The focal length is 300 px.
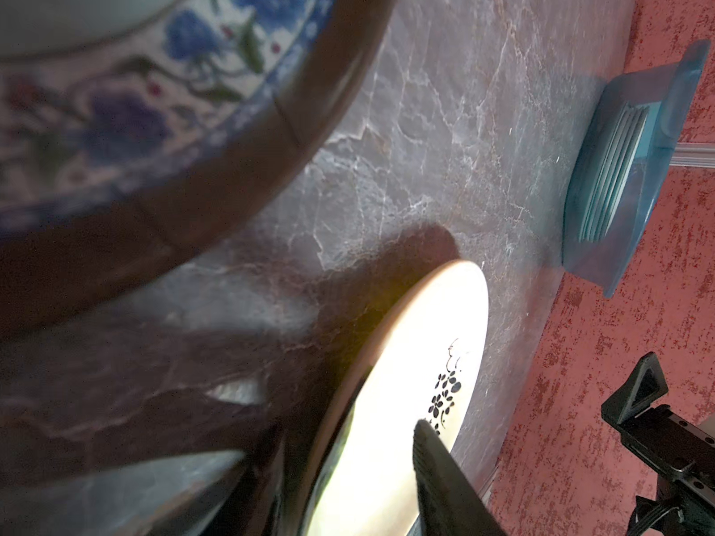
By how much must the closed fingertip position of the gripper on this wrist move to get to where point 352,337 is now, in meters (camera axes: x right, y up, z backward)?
(0.001, 0.026, -0.019)

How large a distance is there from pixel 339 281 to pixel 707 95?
0.803 metres

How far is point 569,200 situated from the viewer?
41.9cm

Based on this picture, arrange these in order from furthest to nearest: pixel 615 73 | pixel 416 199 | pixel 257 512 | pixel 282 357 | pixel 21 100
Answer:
pixel 615 73 → pixel 416 199 → pixel 282 357 → pixel 257 512 → pixel 21 100

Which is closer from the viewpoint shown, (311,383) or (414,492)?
(311,383)

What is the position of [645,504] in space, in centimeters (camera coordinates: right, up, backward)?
(31.4, -24.2, -33.7)

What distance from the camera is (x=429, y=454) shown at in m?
0.079

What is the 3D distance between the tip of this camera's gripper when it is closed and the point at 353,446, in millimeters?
38

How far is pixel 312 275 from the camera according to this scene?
88 mm

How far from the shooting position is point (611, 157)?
1.247 feet

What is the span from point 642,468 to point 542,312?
0.347 meters

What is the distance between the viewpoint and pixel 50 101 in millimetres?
37

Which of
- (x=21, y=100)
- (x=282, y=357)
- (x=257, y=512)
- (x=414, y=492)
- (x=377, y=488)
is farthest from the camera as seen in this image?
(x=414, y=492)

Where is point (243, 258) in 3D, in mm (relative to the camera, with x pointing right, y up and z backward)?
(-27, 2, -70)

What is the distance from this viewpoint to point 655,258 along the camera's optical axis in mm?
654

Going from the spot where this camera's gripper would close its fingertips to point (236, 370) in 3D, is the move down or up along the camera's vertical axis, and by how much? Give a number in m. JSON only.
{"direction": "up", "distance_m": 0.026}

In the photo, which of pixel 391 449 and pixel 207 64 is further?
pixel 391 449

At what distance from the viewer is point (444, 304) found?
0.467 feet

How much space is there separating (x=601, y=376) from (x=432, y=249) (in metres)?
0.740

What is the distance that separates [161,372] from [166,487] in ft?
0.096

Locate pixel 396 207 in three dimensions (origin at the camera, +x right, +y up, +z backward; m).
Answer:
(0.014, 0.021, -0.112)

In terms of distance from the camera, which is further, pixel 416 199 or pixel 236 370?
pixel 416 199

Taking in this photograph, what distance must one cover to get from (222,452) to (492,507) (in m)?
0.860

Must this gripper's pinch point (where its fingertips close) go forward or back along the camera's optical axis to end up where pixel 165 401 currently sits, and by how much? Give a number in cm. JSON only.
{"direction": "back", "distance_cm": 3.0}

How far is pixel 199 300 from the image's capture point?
6.5 cm

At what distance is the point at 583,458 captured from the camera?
643mm

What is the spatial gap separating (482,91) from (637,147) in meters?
0.338
